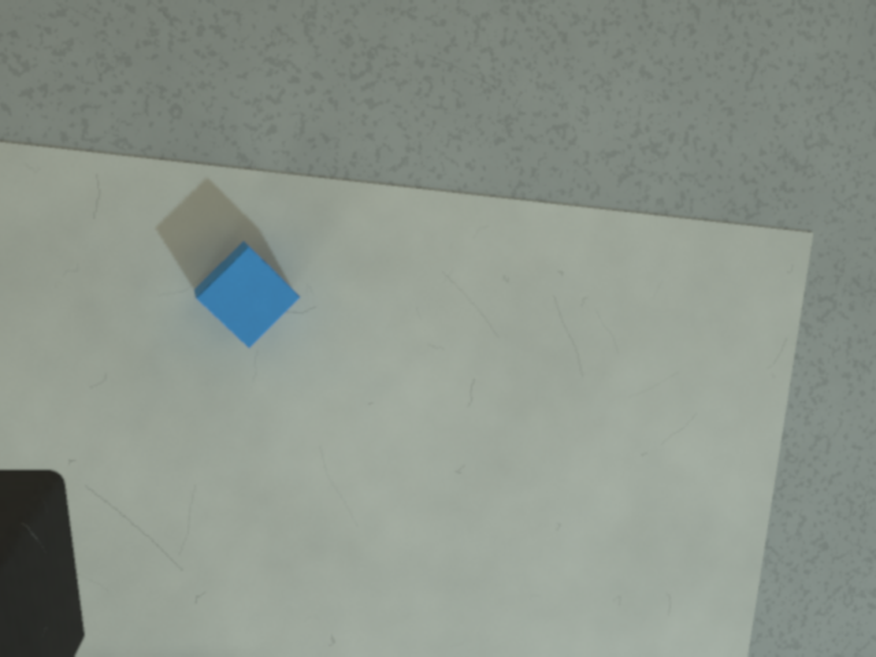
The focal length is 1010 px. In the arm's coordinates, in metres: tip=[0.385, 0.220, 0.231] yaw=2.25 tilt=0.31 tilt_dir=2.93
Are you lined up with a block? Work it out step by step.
Block: pixel (245, 294)
Where the gripper would land: (272, 280)
Gap right in the picture: about -0.009 m
Gap up in the picture: about -0.004 m
Picture right, in the arm's axes = (cos(yaw), sin(yaw)) = (cos(2.25), sin(2.25)) = (-0.628, 0.778)
Picture up, in the arm's axes = (-sin(yaw), cos(yaw)) = (-0.778, -0.628)
Move = gap right * picture right + gap up * picture up = -0.009 * (-0.628, 0.778) + (-0.004) * (-0.778, -0.628) = (0.009, -0.004) m
Target = tip + move = (0.385, 0.220) + (0.009, -0.004) = (0.394, 0.216) m
Distance to move = sqrt(0.009^2 + (-0.004)^2) = 0.010 m
Lined up (within 0.02 m)? 0.010 < 0.02, so yes
